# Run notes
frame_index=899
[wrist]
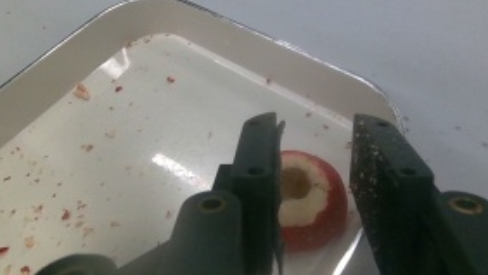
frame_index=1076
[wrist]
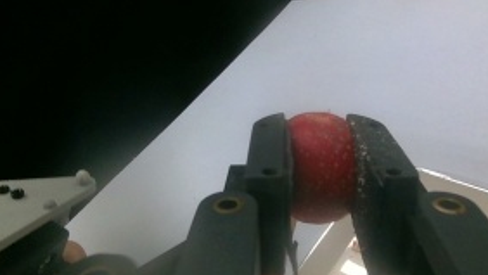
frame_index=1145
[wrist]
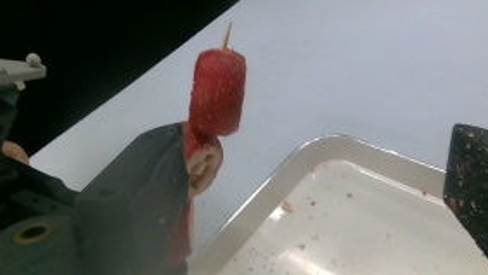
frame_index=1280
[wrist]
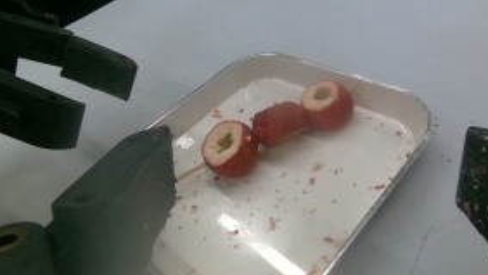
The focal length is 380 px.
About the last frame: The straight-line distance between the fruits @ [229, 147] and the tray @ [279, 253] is 6.1 cm.
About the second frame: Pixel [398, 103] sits 29.6 cm from the camera.
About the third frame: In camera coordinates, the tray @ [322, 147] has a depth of 25.4 cm.
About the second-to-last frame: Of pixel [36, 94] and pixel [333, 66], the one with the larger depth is pixel [36, 94].
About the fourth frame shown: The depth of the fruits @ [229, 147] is 20.1 cm.
